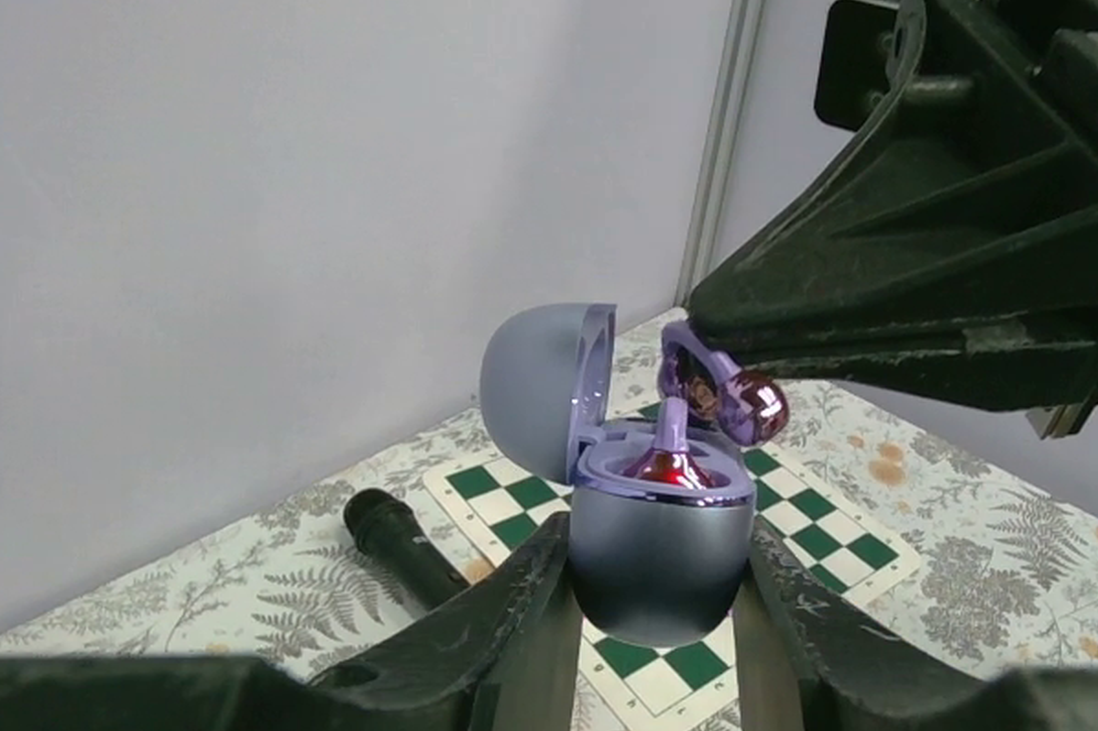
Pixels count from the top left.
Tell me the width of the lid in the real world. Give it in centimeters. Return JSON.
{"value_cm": 1.8}
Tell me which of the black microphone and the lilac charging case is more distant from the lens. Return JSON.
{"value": "black microphone"}
